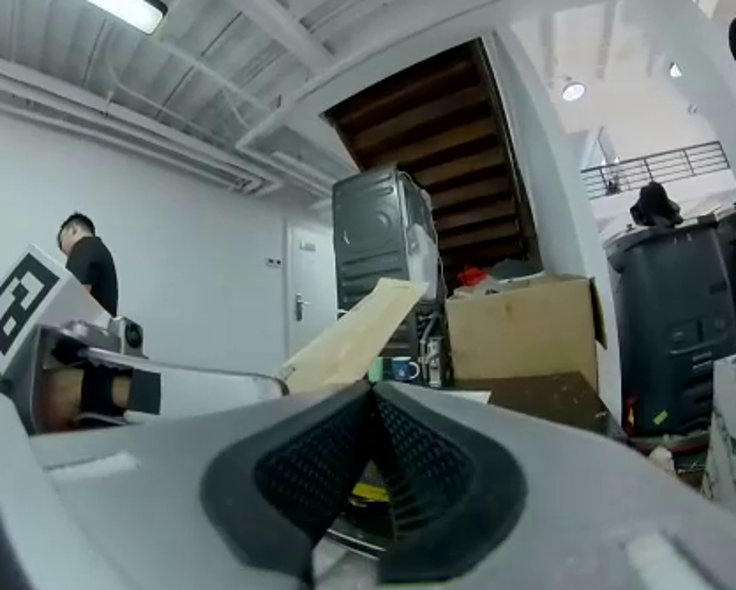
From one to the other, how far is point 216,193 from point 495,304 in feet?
9.021

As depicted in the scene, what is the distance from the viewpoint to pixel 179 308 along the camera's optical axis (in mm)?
2110

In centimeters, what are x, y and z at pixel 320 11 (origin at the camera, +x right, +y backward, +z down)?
(-31.2, -104.8, -166.4)

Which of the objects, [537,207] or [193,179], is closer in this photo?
[537,207]

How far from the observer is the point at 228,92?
1587mm

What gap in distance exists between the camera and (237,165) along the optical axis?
2171 millimetres

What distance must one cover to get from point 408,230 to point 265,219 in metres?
2.136

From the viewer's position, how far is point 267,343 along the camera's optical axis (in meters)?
2.822

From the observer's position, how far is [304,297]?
3.302 metres

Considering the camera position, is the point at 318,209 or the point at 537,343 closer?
the point at 537,343

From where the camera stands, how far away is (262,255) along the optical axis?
9.387 feet

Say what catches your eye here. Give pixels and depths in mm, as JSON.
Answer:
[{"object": "packet", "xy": [355, 334], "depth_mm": 182}]

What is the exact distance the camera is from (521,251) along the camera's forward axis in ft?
8.320

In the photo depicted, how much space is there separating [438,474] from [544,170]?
164.9 centimetres

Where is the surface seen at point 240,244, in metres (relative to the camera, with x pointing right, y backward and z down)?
(-1.355, -2.654, -0.504)

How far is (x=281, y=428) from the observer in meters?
0.073

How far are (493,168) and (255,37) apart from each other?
6.760 ft

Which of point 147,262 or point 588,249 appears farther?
point 147,262
